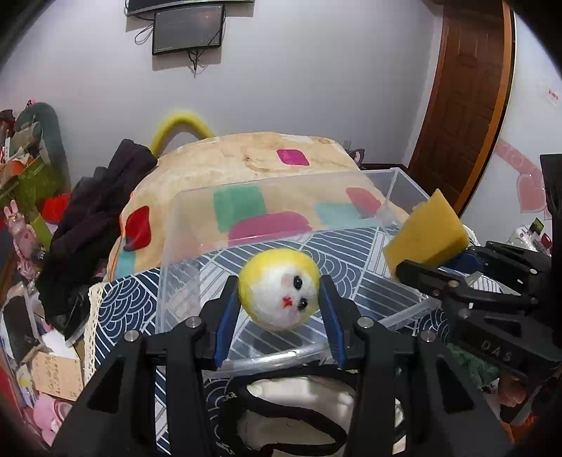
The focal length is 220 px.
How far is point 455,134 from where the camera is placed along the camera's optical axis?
1.317 m

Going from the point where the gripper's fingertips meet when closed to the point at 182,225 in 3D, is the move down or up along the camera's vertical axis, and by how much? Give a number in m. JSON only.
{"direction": "up", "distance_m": 0.037}

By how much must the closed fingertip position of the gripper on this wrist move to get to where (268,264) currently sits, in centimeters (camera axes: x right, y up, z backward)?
(-0.6, 1.7, 2.6)

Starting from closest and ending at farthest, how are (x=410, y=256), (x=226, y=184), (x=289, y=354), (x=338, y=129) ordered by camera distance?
(x=289, y=354)
(x=410, y=256)
(x=226, y=184)
(x=338, y=129)

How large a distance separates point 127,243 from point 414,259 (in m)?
0.489

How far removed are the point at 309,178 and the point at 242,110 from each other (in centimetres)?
125.2

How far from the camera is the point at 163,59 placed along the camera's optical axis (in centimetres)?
80.8

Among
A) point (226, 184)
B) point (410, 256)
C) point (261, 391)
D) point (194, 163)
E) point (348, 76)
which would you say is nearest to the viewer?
point (261, 391)

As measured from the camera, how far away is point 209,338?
0.228 ft

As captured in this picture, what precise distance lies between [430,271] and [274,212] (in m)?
0.164

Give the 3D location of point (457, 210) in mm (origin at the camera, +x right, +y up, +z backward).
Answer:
(1078, 103, -995)

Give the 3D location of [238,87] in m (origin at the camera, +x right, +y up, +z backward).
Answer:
(-0.263, 0.858, -1.105)

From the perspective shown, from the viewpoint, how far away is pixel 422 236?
0.132m

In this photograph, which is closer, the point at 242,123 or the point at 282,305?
the point at 282,305

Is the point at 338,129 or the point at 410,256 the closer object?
the point at 410,256

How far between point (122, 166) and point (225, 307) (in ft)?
2.239

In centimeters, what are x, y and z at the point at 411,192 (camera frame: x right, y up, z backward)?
(14.8, 4.0, -21.3)

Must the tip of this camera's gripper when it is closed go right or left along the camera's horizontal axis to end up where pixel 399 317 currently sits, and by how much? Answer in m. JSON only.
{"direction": "right", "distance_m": 0.071}

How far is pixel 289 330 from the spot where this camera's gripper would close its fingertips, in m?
0.067

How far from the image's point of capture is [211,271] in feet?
0.694

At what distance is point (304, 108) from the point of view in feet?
4.410

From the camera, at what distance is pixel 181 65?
0.877m

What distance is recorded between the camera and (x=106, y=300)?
0.563ft

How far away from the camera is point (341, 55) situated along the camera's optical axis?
3.661 ft

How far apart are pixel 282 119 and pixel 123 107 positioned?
107.2cm

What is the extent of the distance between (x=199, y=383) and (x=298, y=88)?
5.032ft
